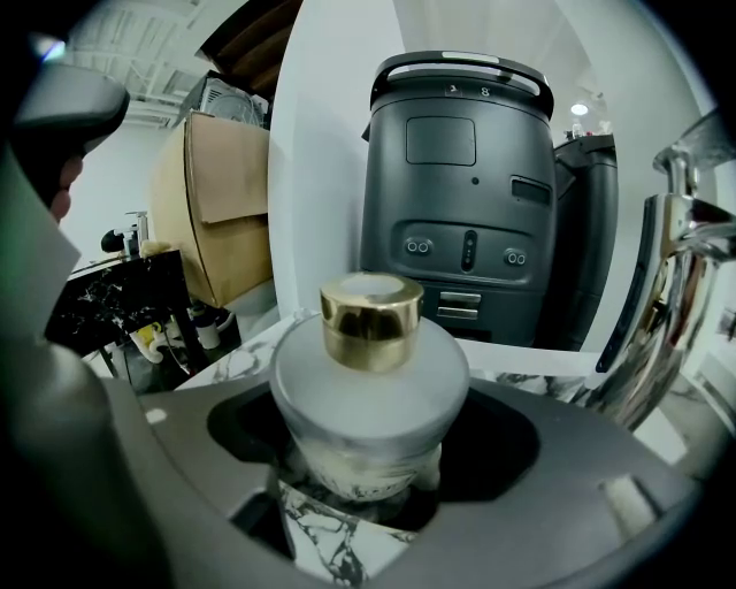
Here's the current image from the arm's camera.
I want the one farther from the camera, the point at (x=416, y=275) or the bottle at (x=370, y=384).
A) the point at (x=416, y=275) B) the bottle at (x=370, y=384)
A
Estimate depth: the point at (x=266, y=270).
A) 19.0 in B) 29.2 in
A
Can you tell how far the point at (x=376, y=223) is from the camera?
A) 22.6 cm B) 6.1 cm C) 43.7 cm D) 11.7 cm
C
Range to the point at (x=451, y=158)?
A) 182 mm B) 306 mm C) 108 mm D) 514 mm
B
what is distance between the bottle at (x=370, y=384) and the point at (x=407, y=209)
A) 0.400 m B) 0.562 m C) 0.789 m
A
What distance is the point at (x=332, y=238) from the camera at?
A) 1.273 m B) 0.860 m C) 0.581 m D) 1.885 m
C
